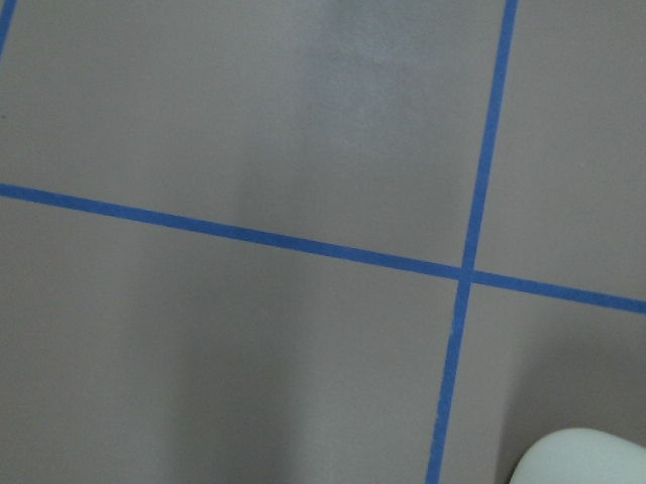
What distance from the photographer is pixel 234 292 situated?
359 mm

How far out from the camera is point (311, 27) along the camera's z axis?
37.7cm

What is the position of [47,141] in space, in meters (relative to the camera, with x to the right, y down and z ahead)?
(-0.217, -0.078, 0.366)

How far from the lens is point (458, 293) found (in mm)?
361

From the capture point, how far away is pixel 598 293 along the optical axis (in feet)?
1.19

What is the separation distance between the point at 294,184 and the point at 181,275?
0.369ft

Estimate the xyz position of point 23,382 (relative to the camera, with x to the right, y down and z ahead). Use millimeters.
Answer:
(-226, 107, 350)

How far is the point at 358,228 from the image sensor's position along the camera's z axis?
1.195 feet

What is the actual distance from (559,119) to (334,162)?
18.4 centimetres

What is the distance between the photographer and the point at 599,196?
0.37 meters

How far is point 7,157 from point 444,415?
1.289ft

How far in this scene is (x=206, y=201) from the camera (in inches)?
14.33

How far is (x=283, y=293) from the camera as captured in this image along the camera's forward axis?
1.179 feet

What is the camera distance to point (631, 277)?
1.196 feet

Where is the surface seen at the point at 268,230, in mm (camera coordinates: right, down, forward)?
(-43, -8, 363)

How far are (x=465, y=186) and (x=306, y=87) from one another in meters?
0.15

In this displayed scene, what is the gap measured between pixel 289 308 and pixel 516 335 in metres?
0.18

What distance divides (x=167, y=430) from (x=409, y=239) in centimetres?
23.4
